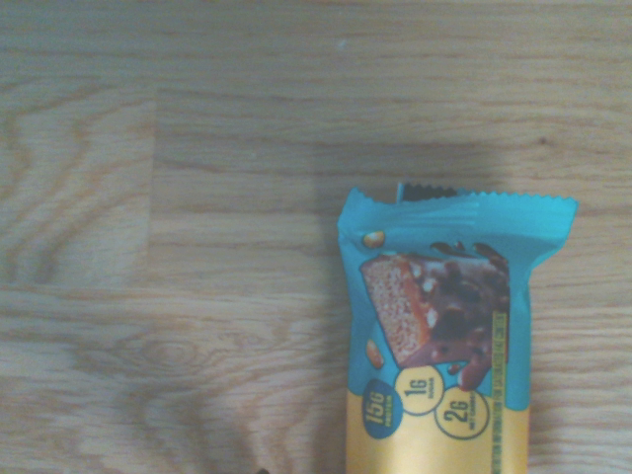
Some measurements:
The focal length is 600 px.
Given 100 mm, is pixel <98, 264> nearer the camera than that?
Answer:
No.
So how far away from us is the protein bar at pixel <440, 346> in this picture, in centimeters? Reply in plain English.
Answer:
The camera sees the protein bar at pixel <440, 346> at a depth of 14.5 cm.
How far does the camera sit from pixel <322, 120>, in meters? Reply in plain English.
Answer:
The range from the camera to pixel <322, 120> is 0.167 m.
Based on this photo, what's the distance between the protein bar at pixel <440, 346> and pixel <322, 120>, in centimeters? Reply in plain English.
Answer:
Pixel <322, 120> lies at a distance from the protein bar at pixel <440, 346> of about 6.9 cm.
